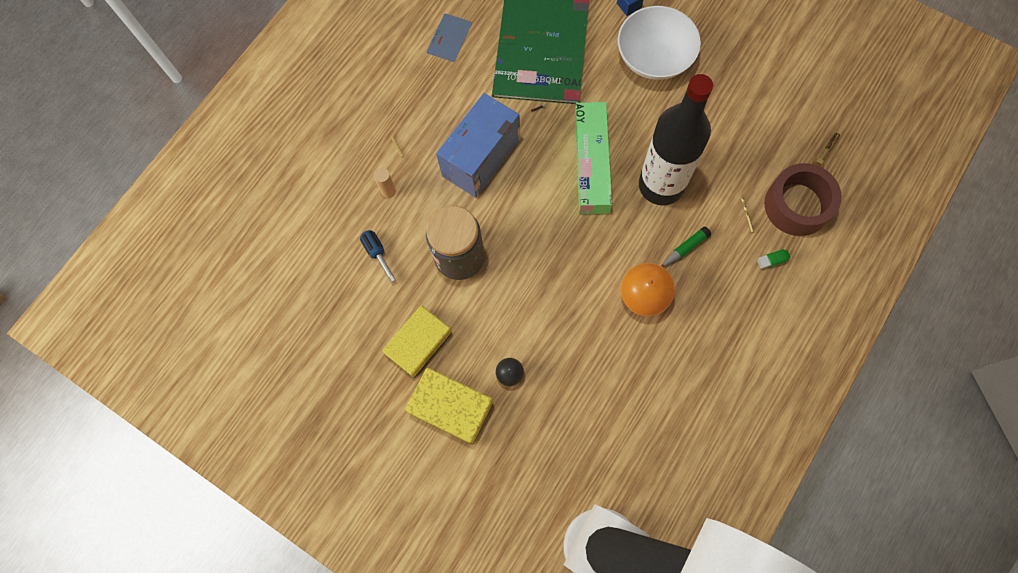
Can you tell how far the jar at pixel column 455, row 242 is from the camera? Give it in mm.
1090
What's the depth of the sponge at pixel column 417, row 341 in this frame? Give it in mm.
1147
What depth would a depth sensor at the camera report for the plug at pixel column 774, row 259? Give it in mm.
1182
